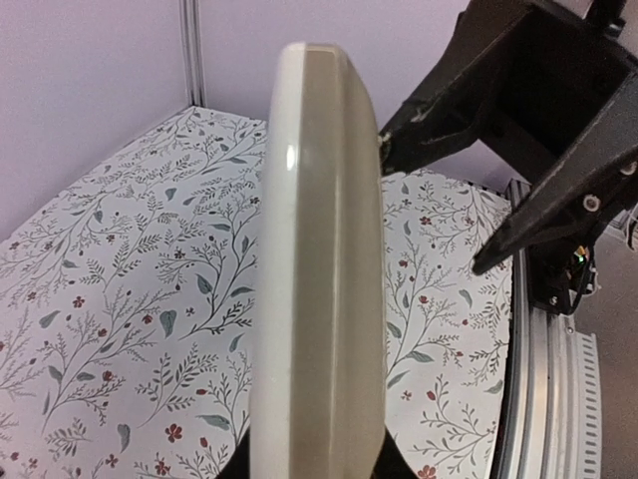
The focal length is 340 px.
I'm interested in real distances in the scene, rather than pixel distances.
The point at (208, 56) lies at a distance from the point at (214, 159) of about 32 centimeters.
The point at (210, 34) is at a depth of 65 centimeters.
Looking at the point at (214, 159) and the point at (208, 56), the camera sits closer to the point at (214, 159).
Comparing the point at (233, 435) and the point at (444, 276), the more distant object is the point at (444, 276).
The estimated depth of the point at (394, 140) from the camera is 8 centimeters.
